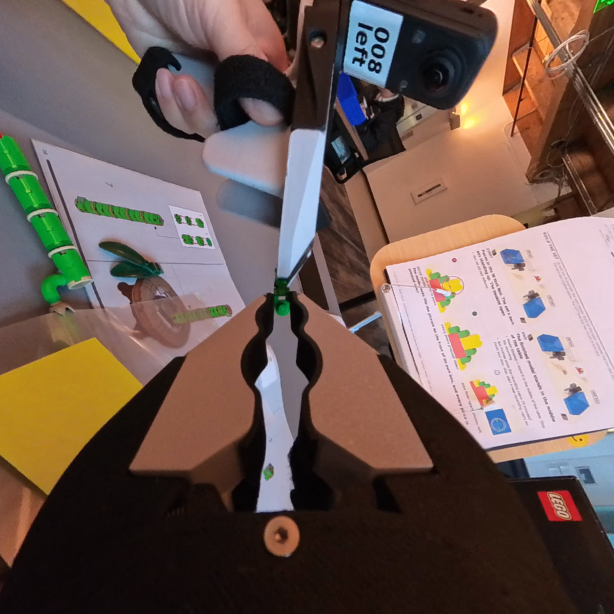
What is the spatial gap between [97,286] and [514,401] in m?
0.503

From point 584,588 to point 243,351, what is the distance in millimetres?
374

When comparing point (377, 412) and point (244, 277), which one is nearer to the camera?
point (377, 412)

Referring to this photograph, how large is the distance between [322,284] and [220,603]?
61.9 cm

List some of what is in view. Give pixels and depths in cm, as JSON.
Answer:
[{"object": "yellow square", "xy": [40, 409], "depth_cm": 13.6}]

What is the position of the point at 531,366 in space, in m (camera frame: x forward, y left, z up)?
(0.434, -0.301, -0.082)

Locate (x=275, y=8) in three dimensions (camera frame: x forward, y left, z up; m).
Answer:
(3.203, 0.344, 2.965)

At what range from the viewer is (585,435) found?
0.410 meters

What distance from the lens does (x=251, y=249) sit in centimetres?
44.6

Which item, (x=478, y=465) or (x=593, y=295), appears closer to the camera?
(x=478, y=465)

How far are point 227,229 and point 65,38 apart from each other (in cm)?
22.5

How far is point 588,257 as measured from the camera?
47.0 cm

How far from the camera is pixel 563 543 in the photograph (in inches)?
11.14

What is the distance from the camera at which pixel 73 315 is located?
192 millimetres

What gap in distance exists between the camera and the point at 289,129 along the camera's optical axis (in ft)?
0.496

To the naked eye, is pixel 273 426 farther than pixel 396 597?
Yes

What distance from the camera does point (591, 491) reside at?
11.566 feet

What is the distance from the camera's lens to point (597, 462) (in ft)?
11.601
